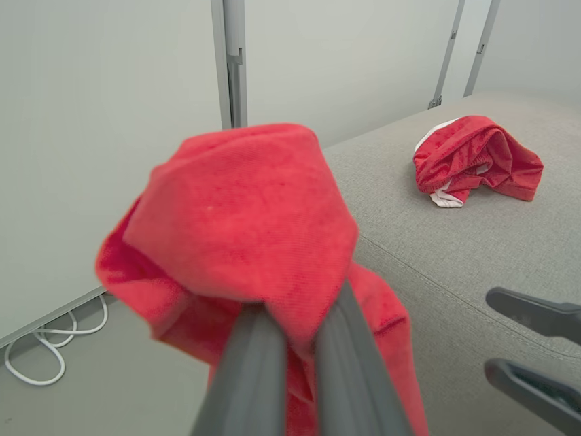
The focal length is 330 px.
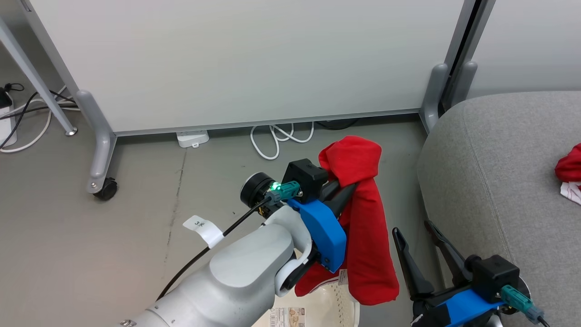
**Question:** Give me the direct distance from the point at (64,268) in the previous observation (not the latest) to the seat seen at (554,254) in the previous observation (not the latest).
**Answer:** It comes to 79.7 cm.

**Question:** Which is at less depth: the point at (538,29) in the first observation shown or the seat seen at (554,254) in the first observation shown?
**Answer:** Should be the seat seen at (554,254) in the first observation shown.

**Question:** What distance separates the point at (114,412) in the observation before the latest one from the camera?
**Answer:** Close to 59.0 cm.

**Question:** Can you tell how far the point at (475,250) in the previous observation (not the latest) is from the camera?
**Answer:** Depth: 39.9 cm.

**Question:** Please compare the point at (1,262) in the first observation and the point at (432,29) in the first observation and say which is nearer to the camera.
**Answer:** The point at (1,262) in the first observation.

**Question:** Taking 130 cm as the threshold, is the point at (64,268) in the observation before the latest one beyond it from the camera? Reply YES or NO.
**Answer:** NO

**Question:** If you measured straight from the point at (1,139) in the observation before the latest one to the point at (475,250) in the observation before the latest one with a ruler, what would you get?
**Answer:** Around 68.1 cm, point to point.

